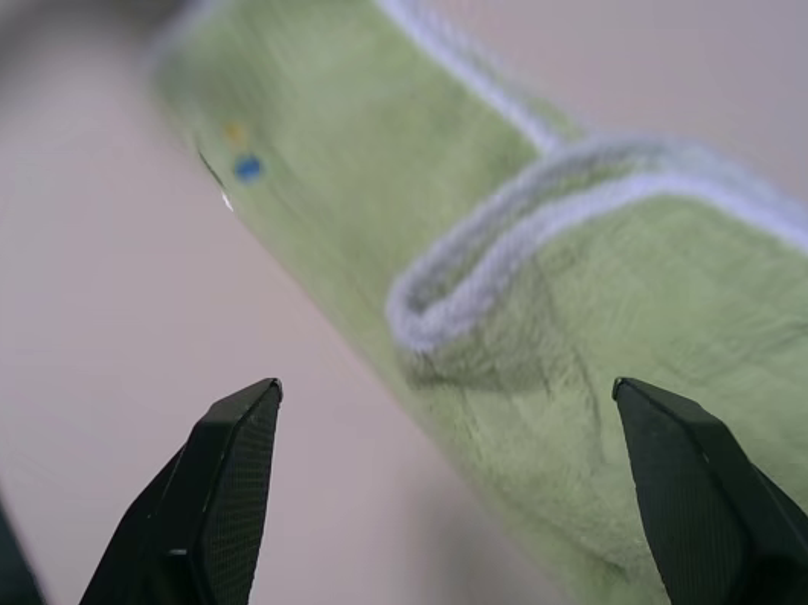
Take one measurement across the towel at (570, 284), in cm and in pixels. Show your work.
Real span ≈ 14.4 cm
Edges: (414, 418), (719, 157)
Span in pixels = sqrt((719 - 414)^2 + (418 - 157)^2) = 401 px
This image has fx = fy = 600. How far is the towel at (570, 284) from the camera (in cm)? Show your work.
Depth = focal length * real span / span in pixels = 600 * 14.4 / 401 = 21.5 cm
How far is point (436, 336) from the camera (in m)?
0.212
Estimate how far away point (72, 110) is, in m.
0.279
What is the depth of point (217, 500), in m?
0.091
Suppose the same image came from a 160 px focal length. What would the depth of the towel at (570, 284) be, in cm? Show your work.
Depth = focal length * real span / span in pixels = 160 * 14.4 / 401 = 5.7 cm
